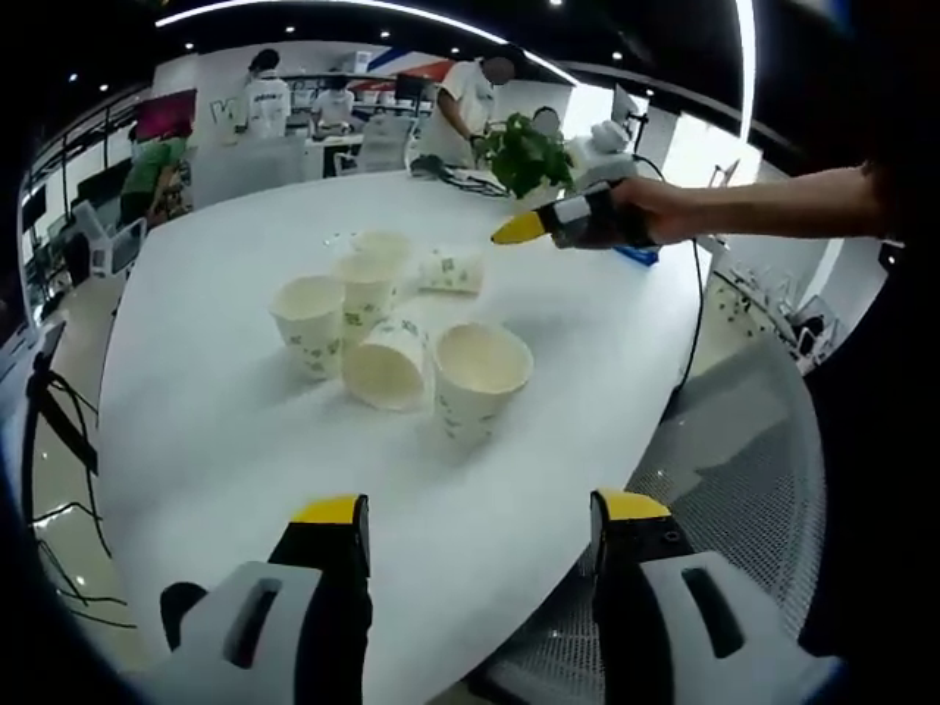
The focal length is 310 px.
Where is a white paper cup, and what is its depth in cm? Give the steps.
Pixel: (445, 270)
Edge pixels: (419, 268), (482, 274)
Size in pixels = √((482 - 419)² + (274 - 268)²) = 63 px
True size ≈ 8.6 cm
Depth = focal length · true size / size in pixels = 310 · 8.6 / 63 = 42.3 cm
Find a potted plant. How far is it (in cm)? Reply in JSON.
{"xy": [530, 162], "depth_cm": 72.9}
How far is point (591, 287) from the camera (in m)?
0.57
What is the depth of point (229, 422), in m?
0.22
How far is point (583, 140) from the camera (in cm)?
27.5
